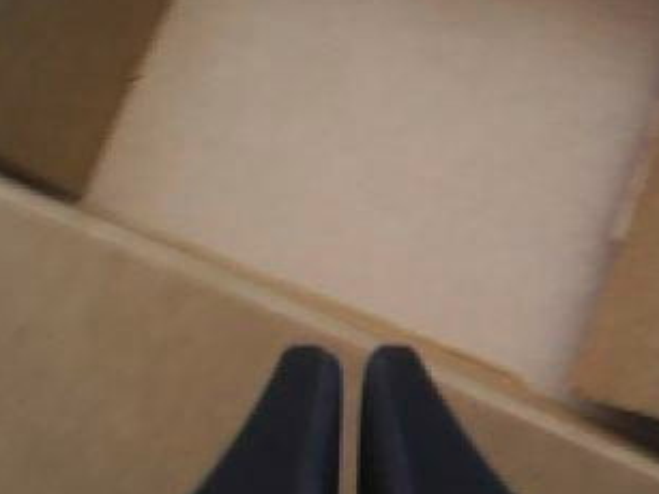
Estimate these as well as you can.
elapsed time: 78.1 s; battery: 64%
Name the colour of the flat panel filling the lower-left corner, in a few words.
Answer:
Light brown or tan
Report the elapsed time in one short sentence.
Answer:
The elapsed time is 78.1 s.
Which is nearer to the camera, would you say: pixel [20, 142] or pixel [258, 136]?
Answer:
pixel [20, 142]
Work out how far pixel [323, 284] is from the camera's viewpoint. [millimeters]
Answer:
around 401 mm
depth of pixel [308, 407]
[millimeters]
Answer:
around 103 mm
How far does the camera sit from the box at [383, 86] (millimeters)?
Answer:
around 414 mm
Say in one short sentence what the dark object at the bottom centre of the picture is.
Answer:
It is a gripper with its two fingers close together.
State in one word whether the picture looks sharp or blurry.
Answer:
Blurry
